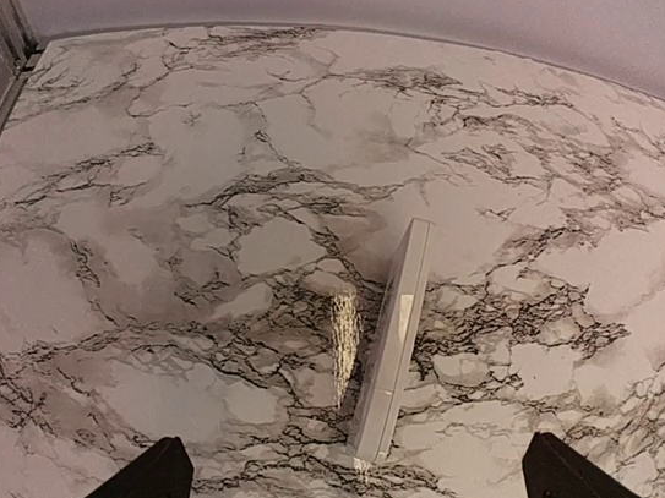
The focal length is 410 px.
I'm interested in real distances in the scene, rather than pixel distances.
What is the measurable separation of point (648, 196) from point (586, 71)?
19.9cm

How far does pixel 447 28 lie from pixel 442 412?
1.278 feet

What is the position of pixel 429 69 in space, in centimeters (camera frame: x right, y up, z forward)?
(9.3, 17.6, 37.1)

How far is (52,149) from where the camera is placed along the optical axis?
286 millimetres

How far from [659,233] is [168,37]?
1.752 feet

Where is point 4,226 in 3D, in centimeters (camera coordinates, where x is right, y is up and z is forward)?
(-25.7, 1.7, 25.3)

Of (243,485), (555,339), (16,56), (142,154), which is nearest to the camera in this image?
(243,485)

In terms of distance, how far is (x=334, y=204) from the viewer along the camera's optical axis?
29.4 centimetres

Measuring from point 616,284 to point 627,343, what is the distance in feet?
0.17

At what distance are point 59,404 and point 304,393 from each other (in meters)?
0.16

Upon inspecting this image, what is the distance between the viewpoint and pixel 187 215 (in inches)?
10.86

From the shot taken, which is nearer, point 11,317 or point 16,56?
point 11,317

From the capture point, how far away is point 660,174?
0.37 m

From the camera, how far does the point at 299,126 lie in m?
0.32

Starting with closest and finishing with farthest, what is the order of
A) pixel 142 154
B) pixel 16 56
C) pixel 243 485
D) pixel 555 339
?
pixel 243 485
pixel 555 339
pixel 142 154
pixel 16 56

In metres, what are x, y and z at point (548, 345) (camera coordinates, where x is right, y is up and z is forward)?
(0.156, -0.071, 0.267)

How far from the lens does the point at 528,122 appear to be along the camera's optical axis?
36.0cm

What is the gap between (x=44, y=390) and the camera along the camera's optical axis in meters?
0.21

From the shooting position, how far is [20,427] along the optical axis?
200 mm

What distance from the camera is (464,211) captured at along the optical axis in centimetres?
30.6

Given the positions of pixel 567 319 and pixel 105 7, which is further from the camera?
pixel 105 7

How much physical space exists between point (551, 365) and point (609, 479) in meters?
0.23

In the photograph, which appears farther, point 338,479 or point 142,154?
point 142,154
